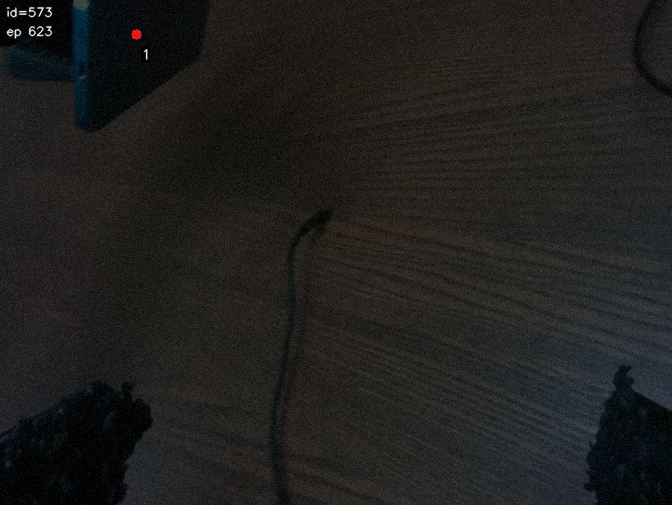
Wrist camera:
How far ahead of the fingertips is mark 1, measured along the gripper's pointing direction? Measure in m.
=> 0.213 meters
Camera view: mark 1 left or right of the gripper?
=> left
